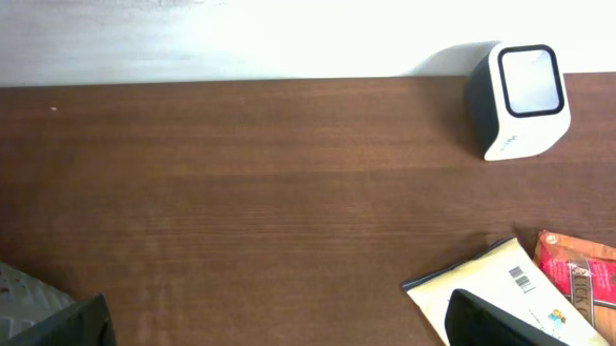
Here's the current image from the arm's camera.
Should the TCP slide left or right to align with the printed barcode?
Right.
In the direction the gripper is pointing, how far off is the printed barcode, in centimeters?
Approx. 20.4 centimetres.
